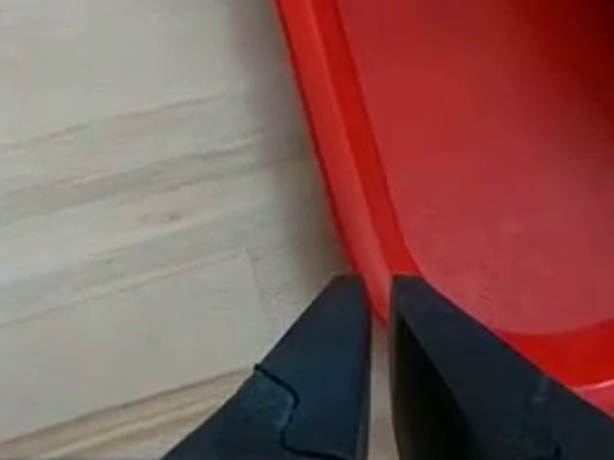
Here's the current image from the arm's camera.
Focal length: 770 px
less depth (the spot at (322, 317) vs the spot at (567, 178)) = the spot at (322, 317)
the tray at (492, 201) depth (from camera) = 230 millimetres
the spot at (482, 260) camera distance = 228 millimetres
